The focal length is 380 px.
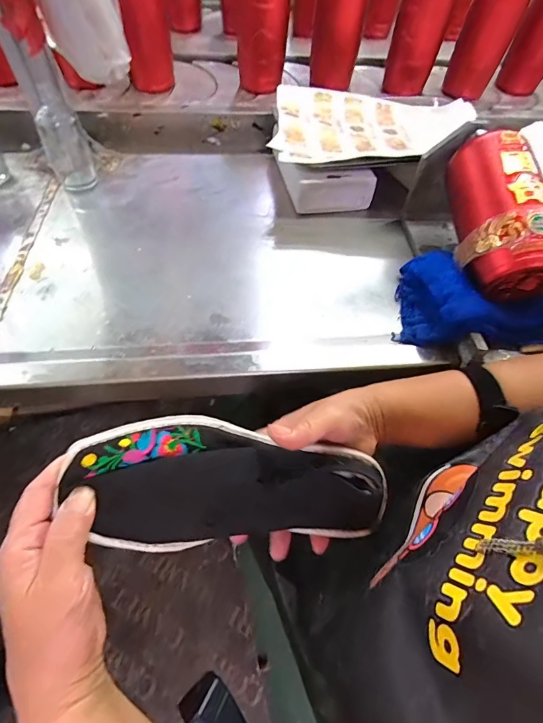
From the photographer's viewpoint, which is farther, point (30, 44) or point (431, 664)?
point (30, 44)

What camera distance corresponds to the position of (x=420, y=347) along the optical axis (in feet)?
1.278

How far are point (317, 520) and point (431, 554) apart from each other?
9.2 centimetres

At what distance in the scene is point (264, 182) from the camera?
1.803ft

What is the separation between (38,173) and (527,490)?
0.685 m

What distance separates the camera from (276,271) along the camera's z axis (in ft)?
1.510

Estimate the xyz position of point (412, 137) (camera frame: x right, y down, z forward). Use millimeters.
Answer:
(251, -402, 658)

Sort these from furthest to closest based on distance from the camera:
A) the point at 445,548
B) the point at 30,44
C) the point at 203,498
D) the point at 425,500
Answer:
the point at 30,44, the point at 425,500, the point at 203,498, the point at 445,548

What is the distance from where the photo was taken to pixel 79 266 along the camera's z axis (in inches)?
17.56

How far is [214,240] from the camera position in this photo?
0.489 meters

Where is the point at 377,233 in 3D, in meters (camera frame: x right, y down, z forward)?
(0.143, -0.175, 0.506)

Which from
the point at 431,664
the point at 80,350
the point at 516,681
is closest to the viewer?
the point at 516,681

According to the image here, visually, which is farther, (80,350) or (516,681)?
(80,350)

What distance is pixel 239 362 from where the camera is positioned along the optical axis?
1.210ft

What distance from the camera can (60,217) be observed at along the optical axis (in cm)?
49.5

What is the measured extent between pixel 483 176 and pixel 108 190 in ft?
1.601

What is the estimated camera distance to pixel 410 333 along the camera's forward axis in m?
0.395

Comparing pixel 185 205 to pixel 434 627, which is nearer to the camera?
pixel 434 627

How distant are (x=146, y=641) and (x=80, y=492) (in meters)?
0.660

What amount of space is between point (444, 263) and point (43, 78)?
1.754 ft

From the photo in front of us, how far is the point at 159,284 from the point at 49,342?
131 mm

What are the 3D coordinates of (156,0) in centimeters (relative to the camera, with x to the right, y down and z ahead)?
(-17.2, -54.0, 53.9)

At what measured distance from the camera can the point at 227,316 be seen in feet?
1.355
